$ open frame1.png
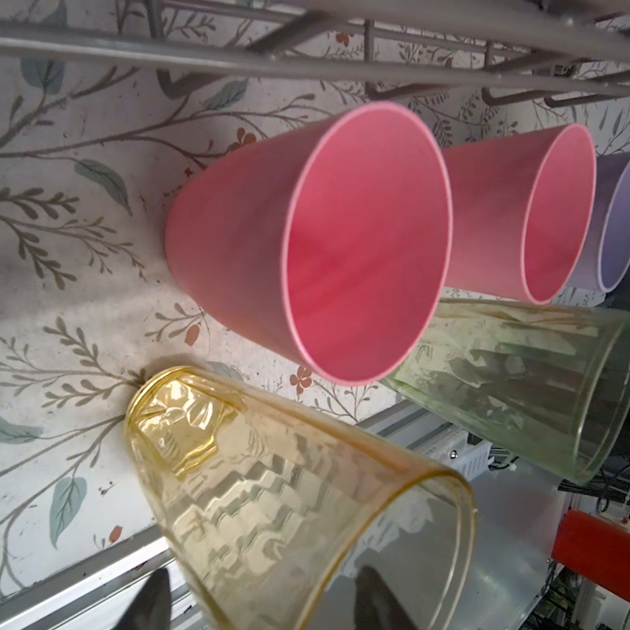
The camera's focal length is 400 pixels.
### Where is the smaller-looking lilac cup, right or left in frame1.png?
Right.

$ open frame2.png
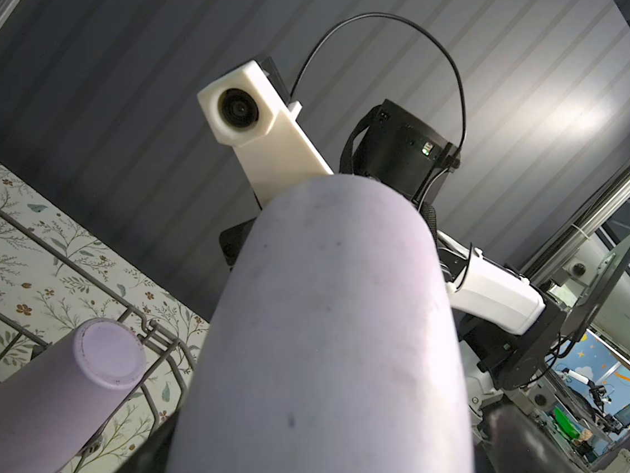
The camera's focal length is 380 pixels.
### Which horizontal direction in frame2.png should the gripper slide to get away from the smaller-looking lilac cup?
Right.

